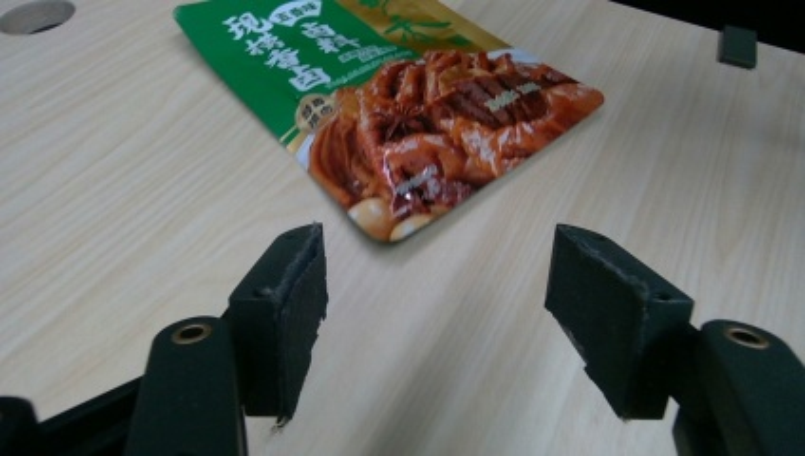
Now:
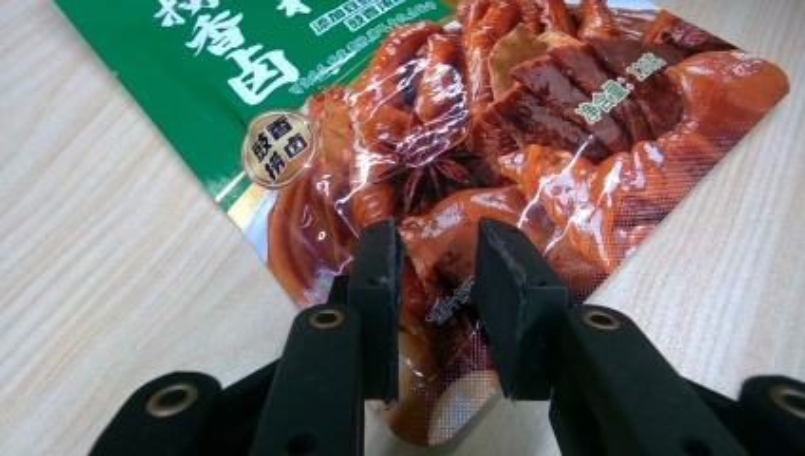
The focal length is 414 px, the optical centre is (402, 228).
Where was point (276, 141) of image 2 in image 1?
[315, 108]
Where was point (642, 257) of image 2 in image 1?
[518, 176]
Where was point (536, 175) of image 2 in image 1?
[459, 131]
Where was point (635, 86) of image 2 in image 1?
[520, 96]
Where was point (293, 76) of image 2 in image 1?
[327, 80]
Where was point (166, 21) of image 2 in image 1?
[252, 53]
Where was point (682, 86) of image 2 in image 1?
[547, 98]
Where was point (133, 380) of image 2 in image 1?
[229, 227]
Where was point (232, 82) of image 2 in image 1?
[291, 80]
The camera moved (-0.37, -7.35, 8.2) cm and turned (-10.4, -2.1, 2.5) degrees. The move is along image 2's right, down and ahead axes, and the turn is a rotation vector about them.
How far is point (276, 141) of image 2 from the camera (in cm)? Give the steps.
In image 1: (315, 108)
Lens distortion: small
Without the rotation = (315, 108) rotated by (10.4, 2.1, -2.5) degrees = (318, 26)
Parallax in y = 26 − 141 = -115 px
Pixels from centre = 26 − 228 = -202 px
Depth = (focal length × move down − pixels from centre × move ahead) ÷ parallax = (414 × (-7.35) − (-202) × 8.2) ÷ (-115) = (-3042.9 − (-1656.4)) ÷ (-115) = -1386.5 ÷ (-115) = 12.1 cm
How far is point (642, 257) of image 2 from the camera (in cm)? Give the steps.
In image 1: (518, 176)
Lens distortion: small
Without the rotation = (518, 176) rotated by (10.4, 2.1, -2.5) degrees = (536, 90)
Parallax in y = 90 − 257 = -167 px
Pixels from centre = 90 − 228 = -138 px
Depth = (focal length × move down − pixels from centre × move ahead) ÷ parallax = (414 × (-7.35) − (-138) × 8.2) ÷ (-167) = (-3042.9 − (-1131.6)) ÷ (-167) = -1911.3 ÷ (-167) = 11.4 cm
